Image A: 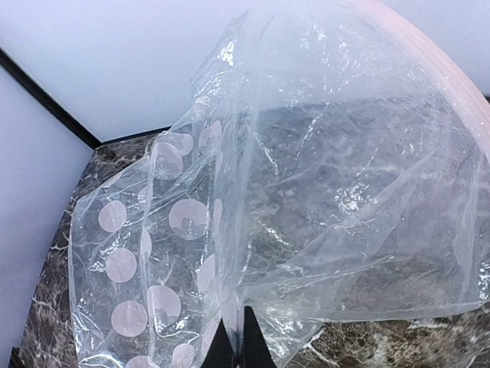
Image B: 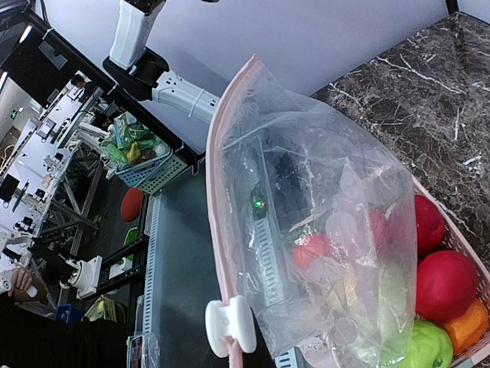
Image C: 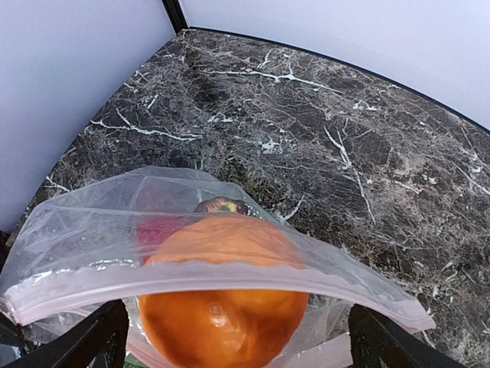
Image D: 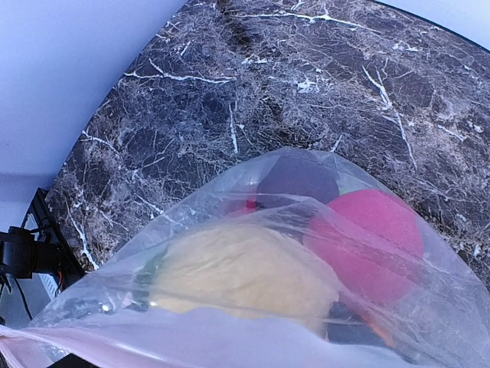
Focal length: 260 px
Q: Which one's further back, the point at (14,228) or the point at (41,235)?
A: The point at (41,235)
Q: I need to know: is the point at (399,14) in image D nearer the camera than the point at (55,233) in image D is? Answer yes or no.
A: Yes
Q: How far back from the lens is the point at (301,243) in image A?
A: 300 mm
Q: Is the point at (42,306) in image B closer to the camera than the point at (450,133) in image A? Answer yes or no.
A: No
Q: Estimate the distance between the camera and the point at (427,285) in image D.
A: 159 mm
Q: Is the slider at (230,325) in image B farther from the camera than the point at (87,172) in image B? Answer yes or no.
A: No
